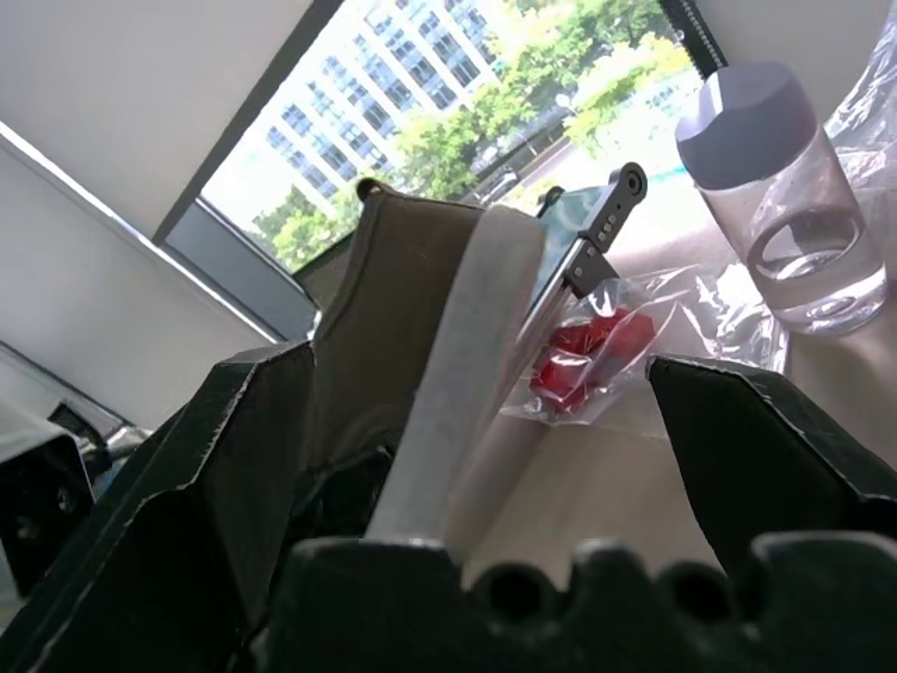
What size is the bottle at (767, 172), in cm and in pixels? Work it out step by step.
Physical size ≈ 15.7 cm
Endpoints: (716, 73), (848, 330)
Size in the image = √((848 - 716)² + (330 - 73)²) = 289 px
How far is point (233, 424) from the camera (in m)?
0.07
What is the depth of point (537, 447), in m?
0.43
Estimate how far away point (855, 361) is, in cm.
29.0
